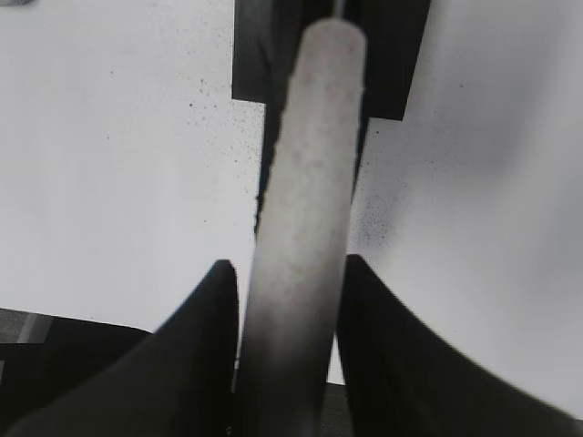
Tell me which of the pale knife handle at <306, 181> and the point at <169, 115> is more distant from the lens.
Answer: The point at <169, 115>.
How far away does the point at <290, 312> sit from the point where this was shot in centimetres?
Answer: Roughly 8.7 centimeters.
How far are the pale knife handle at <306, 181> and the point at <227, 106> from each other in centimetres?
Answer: Roughly 13.2 centimeters.
